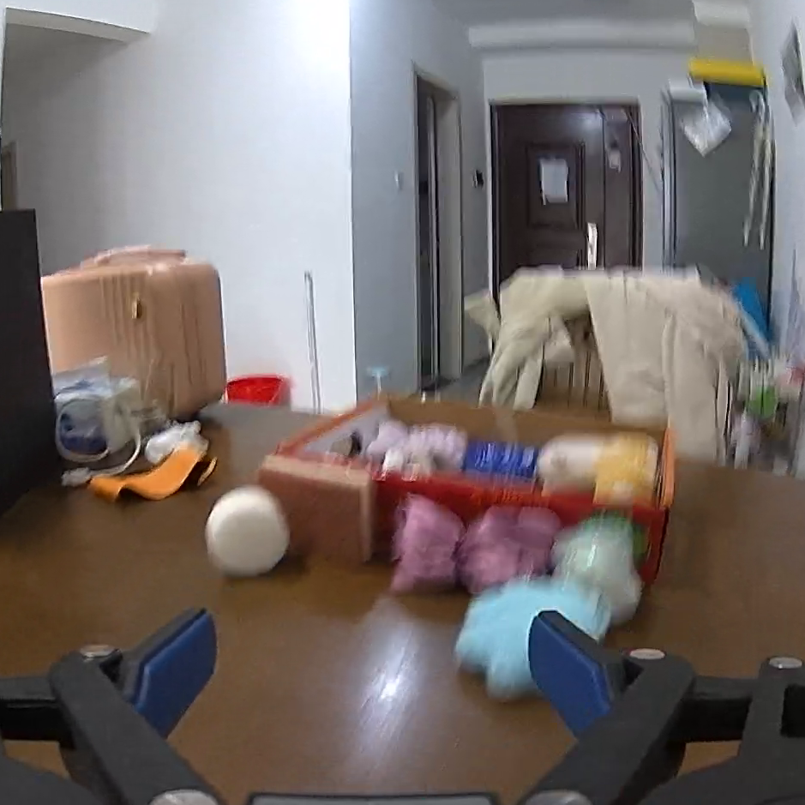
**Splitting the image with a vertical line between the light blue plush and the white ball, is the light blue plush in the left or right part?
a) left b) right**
b

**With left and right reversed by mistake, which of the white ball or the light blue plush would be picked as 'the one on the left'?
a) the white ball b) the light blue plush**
b

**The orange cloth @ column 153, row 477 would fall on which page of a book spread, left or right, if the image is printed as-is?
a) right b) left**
b

